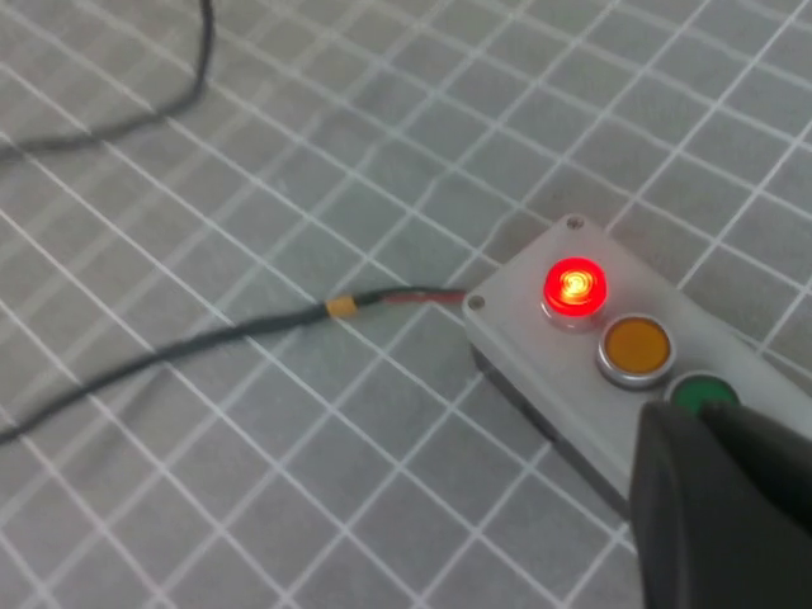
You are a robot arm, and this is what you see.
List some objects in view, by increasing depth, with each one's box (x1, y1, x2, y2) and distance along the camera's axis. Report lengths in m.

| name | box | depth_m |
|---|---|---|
| black cable | [0, 287, 464, 445] | 0.433 |
| black cable | [0, 0, 216, 164] | 0.534 |

